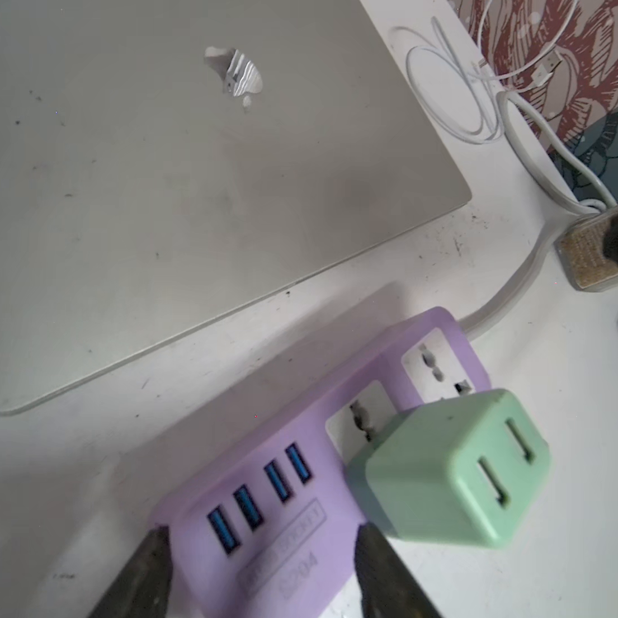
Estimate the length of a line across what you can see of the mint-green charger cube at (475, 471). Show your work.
Physical size ≈ 5.7 cm
Opposite edges: (358, 504), (548, 451)
Size in pixels = sqrt((548 - 358)^2 + (504 - 451)^2) = 197 px
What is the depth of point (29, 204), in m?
0.129
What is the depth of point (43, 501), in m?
0.115
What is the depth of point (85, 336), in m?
0.125
